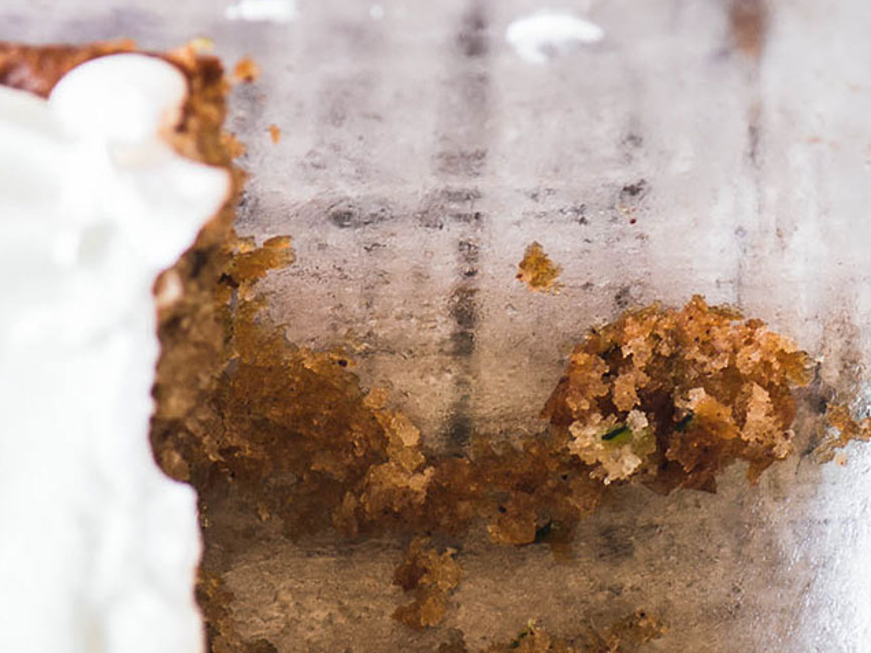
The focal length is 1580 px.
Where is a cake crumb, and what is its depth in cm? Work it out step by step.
Pixel: (679, 397)
Edge pixels: (545, 411), (808, 381)
Size in the image = √((808 - 545)² + (411 - 381)²) = 265 px
Actual size ≈ 1.9 cm
Depth = focal length × actual size / size in the image = 1580 × 1.9 / 265 = 11.3 cm
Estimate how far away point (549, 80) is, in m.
0.11
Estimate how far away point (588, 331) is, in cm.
11.9
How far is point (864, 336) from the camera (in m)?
0.12
